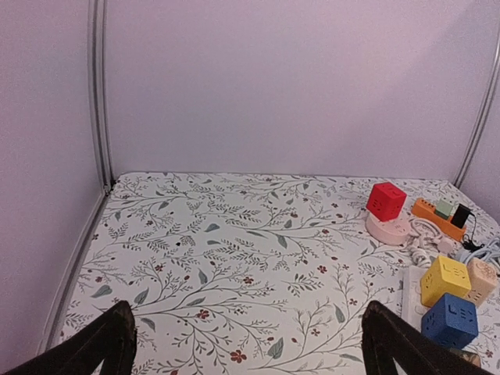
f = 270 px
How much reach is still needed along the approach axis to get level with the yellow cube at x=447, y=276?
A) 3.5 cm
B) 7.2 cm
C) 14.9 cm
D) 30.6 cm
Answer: C) 14.9 cm
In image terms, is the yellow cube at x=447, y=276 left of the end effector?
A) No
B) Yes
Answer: A) No
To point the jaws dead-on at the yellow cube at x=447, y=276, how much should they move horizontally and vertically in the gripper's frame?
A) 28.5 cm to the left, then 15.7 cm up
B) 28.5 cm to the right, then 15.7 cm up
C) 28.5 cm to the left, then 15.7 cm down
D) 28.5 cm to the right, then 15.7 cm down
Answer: D) 28.5 cm to the right, then 15.7 cm down
